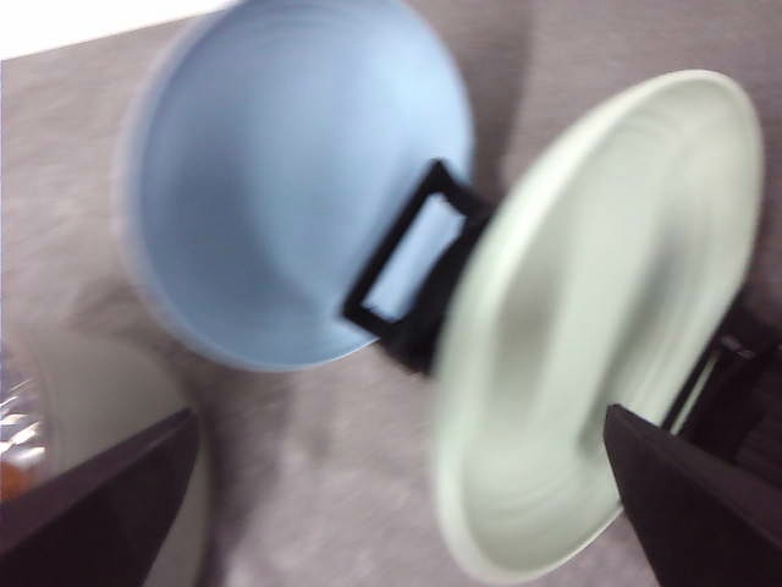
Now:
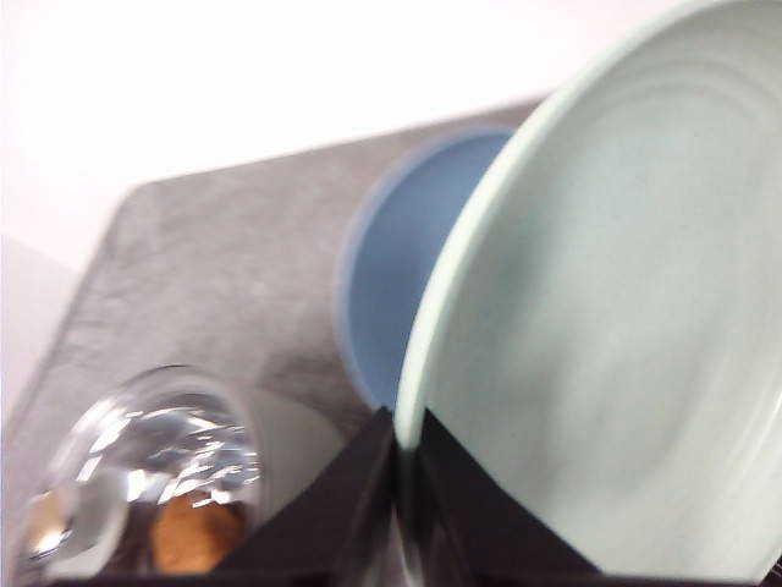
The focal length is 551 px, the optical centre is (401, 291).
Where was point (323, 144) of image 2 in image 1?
[133, 26]
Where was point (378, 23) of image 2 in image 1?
out of view
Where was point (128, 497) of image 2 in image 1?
out of view
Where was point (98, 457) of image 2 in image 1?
out of view
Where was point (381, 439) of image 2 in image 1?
on the gripper
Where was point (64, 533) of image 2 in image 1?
out of view
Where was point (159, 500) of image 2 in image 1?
out of view
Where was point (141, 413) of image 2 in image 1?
out of view
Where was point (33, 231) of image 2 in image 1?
out of view
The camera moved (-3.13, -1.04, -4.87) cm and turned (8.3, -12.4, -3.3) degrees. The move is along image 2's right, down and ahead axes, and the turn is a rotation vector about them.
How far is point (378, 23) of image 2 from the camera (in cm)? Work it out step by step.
Match in image 1: out of view, so can't triangulate
Estimated depth ≈ 52.4 cm
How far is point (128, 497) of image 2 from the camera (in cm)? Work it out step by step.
Match in image 1: out of view, so can't triangulate
Estimated depth ≈ 36.7 cm
